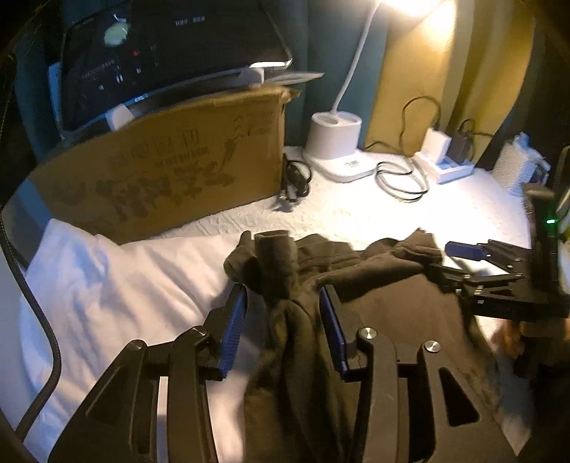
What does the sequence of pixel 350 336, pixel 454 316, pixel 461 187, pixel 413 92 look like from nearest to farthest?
pixel 350 336 → pixel 454 316 → pixel 413 92 → pixel 461 187

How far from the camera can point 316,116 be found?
0.897 feet

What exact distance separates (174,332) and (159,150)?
0.438ft

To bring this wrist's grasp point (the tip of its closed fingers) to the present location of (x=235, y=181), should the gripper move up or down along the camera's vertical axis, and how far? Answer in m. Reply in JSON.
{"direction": "up", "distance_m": 0.087}

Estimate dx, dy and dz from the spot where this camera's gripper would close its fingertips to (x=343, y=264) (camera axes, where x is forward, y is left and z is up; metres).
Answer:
(0.035, -0.047, 0.012)

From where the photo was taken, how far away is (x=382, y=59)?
21.4 cm

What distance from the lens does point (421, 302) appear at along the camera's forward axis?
0.145m

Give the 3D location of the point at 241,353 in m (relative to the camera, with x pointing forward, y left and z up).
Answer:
(0.121, 0.027, -0.073)

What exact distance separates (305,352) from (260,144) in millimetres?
171

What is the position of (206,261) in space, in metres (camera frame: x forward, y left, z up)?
(0.152, 0.056, -0.019)

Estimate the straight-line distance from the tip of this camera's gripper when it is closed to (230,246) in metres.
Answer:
0.061

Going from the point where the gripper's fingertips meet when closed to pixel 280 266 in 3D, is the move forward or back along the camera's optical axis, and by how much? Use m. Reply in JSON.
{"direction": "back", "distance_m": 0.020}

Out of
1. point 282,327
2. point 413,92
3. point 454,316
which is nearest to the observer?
point 282,327

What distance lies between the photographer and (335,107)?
10.81 inches

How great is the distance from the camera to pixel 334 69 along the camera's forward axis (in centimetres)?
23.0

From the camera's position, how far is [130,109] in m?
0.118

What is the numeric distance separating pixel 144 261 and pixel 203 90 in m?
0.143

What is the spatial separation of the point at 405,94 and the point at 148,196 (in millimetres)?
382

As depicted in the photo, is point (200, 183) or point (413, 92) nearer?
point (200, 183)

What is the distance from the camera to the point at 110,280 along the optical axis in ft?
0.340

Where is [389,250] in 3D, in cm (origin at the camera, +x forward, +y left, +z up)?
(18.4, -9.7, -1.3)

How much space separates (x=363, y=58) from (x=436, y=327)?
324 mm

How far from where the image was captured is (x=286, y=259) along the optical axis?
0.362 ft

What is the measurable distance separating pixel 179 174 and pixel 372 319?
191 mm

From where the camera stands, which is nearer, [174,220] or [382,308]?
[382,308]

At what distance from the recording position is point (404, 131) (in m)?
0.320

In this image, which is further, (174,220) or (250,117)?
(174,220)
